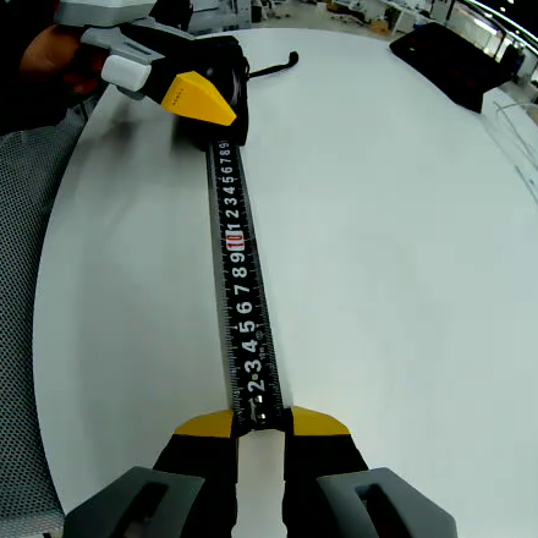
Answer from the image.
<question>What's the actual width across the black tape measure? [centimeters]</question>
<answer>2.4cm.</answer>
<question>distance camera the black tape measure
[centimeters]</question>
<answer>12.2cm.</answer>
